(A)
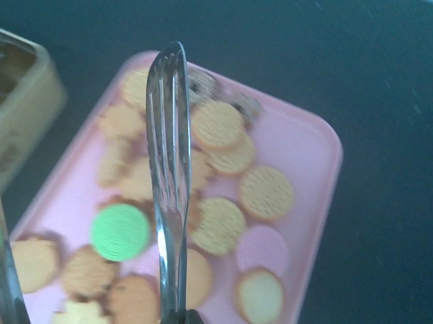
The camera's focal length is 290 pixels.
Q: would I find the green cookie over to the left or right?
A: Left
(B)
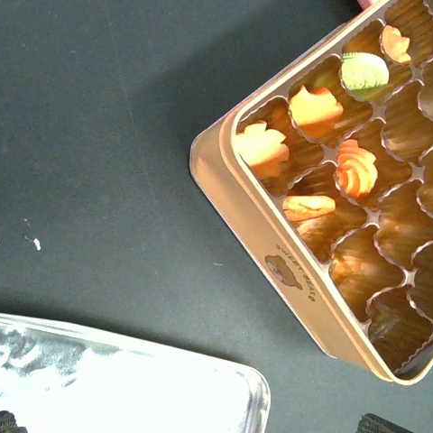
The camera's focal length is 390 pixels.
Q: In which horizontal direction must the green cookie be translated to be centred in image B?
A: Left
